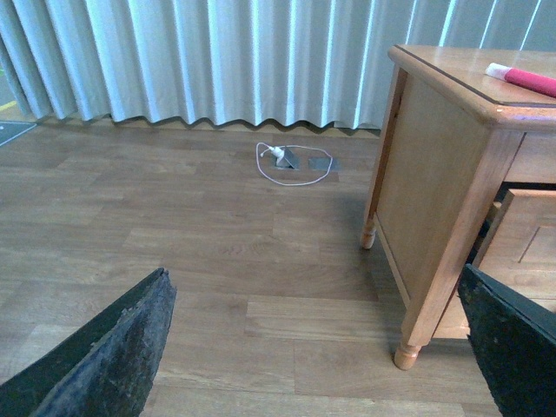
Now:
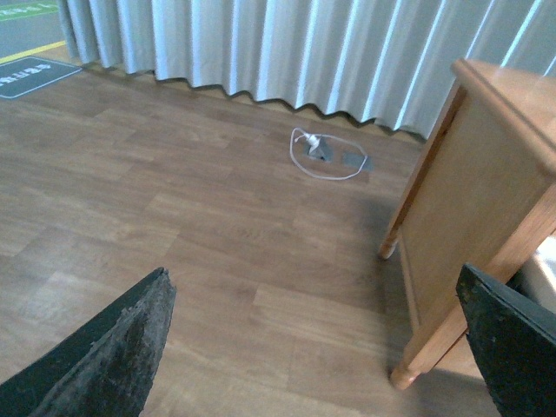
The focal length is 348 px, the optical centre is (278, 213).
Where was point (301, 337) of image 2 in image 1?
[300, 339]
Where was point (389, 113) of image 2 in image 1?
[345, 114]
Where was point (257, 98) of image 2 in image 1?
[217, 123]
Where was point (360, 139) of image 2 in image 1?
[323, 143]
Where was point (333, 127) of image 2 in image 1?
[295, 137]
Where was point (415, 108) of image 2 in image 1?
[369, 105]
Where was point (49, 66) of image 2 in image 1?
[2, 127]
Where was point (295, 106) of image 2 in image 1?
[255, 123]
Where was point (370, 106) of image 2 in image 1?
[326, 111]
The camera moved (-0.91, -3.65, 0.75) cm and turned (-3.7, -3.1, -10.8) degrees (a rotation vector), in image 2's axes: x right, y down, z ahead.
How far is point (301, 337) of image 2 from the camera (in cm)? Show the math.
Match in image 1: (300, 339)
Lens distortion: small
With the camera's turn undone = (300, 339) rotated by (3.7, 3.1, 10.8) degrees = (297, 318)
Disparity in y = 318 - 337 = -19 px
Pixels from centre = 318 - 213 = 105 px
Depth = (focal length * move down - pixels from centre * move ahead) / disparity = (348 * (-3.65) - 105 * 0.75) / (-19) = (-1270.2 - 78.75) / (-19) = -1348.95 / (-19) = 71.0 cm
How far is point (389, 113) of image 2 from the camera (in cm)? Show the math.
Match in image 1: (345, 114)
Lens distortion: small
With the camera's turn undone = (345, 114) rotated by (3.7, 3.1, 10.8) degrees = (386, 105)
Disparity in y = 105 - 113 = -8 px, too small to triangulate
Depth by eye ≈ 165.7 cm
